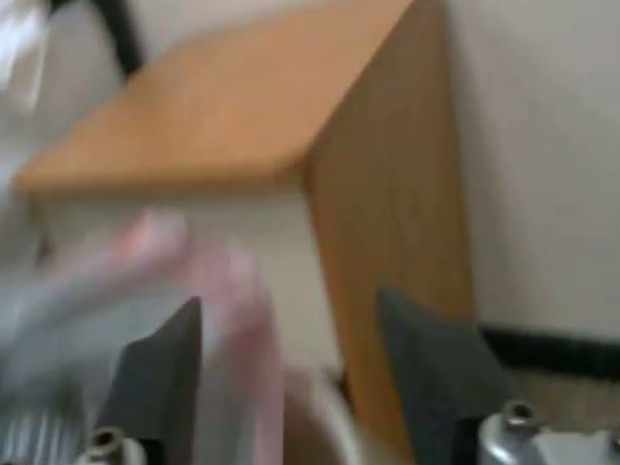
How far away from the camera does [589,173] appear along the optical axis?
62.2 centimetres

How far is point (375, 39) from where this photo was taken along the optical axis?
47.7 cm

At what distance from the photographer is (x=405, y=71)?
0.51 metres

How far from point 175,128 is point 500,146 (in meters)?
0.40

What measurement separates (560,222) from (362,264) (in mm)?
347

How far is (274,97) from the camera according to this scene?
1.474 feet

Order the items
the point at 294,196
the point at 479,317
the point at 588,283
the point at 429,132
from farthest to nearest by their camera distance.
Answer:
the point at 479,317
the point at 588,283
the point at 429,132
the point at 294,196

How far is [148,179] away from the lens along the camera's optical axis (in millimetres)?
419

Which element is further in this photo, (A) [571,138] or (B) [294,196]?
(A) [571,138]

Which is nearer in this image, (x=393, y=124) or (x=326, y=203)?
(x=326, y=203)

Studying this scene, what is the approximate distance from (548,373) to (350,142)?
1.625 ft

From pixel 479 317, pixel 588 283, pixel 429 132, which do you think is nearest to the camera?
pixel 429 132

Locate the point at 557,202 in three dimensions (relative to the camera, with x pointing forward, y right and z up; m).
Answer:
(0.652, 0.297, 0.026)

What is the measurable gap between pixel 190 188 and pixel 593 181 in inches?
18.65

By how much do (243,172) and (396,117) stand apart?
0.608 feet

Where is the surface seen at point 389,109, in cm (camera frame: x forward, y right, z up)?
(47.8, 7.0, 8.3)

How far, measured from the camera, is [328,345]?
0.43 metres

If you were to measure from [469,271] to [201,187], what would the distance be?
46.6cm

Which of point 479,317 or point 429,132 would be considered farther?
point 479,317

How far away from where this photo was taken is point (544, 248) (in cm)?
68.5

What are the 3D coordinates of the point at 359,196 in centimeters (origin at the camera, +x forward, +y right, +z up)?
(42.7, 3.9, 2.1)

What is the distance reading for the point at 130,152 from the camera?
0.47 meters

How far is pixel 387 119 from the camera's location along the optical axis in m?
0.47
